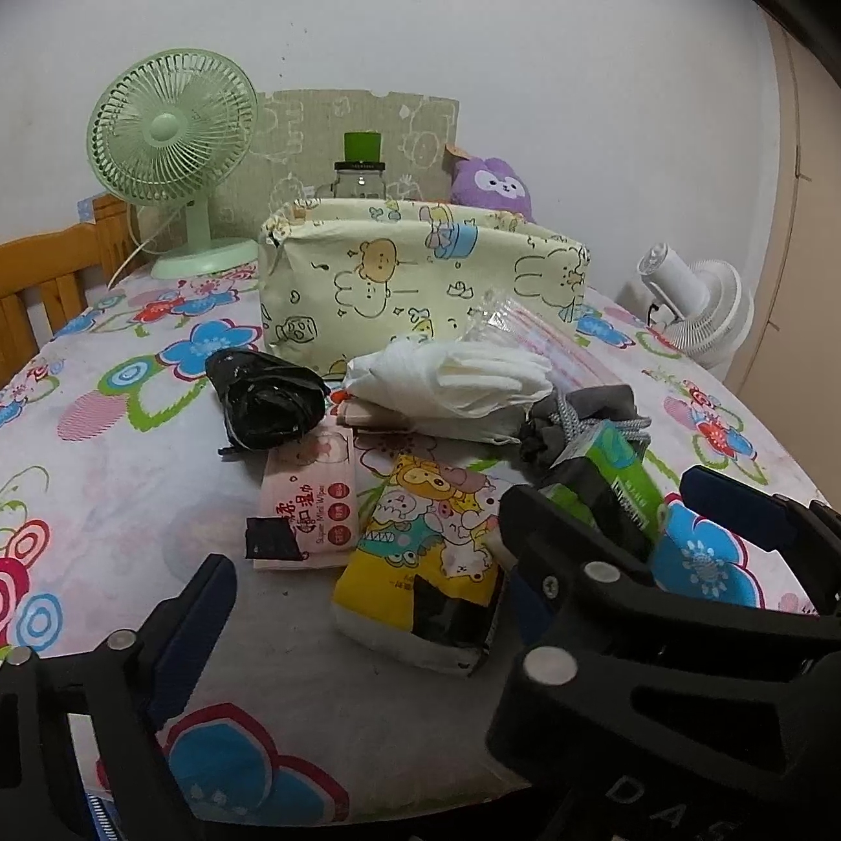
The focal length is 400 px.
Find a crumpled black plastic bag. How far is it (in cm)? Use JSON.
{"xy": [265, 405], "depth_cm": 13.9}
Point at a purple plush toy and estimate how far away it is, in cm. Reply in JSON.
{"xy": [491, 188], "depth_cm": 50.4}
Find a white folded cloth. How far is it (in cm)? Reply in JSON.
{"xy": [449, 382], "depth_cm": 13.8}
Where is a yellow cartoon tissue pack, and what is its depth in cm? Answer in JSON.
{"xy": [424, 557], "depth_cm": 12.0}
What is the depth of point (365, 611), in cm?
10.6
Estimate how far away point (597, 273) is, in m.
0.716
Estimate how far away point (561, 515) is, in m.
0.085
